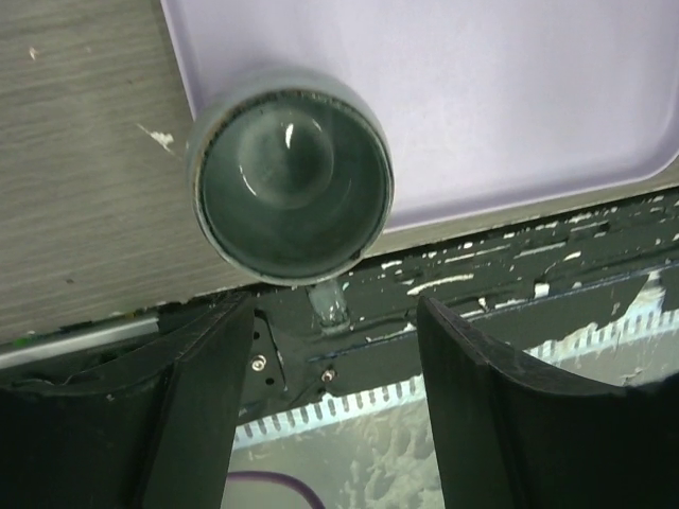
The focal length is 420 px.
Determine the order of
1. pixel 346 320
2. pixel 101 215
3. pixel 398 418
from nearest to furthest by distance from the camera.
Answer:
1. pixel 101 215
2. pixel 346 320
3. pixel 398 418

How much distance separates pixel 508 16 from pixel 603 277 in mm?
207

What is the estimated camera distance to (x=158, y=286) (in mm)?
262

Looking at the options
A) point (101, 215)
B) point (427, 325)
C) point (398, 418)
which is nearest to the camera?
point (427, 325)

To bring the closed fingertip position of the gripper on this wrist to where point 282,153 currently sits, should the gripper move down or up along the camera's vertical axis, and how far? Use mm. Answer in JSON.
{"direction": "up", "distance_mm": 76}

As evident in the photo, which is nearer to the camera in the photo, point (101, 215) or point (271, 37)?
point (271, 37)

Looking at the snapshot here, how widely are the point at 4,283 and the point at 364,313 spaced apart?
224 millimetres

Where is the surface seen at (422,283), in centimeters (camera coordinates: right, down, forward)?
(5.9, 1.9, 29.5)

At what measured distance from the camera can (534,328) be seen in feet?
1.072

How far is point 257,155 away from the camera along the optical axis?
238mm

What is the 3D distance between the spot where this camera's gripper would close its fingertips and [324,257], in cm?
4.8

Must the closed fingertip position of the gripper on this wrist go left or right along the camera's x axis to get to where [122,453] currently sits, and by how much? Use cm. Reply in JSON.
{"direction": "left", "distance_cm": 2.9}

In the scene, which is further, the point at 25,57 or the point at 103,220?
the point at 103,220

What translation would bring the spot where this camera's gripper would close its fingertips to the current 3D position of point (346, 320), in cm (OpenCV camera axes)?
(0.7, 2.9, 14.4)

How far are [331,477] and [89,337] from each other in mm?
226

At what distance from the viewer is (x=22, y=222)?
0.233 m

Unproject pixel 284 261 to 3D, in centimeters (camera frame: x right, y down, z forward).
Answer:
(-2.6, 0.2, 19.5)

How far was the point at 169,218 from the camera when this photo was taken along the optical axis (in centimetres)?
24.7

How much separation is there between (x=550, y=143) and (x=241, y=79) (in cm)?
19.7

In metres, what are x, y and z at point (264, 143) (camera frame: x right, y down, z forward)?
(-0.042, -0.064, 0.235)

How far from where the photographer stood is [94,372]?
0.078 m

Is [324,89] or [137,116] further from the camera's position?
[137,116]

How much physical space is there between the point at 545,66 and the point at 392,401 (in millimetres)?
259

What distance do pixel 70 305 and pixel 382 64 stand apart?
9.37 inches

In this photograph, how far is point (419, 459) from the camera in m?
0.365

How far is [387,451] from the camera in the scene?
354mm

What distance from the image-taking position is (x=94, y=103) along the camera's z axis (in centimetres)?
21.6
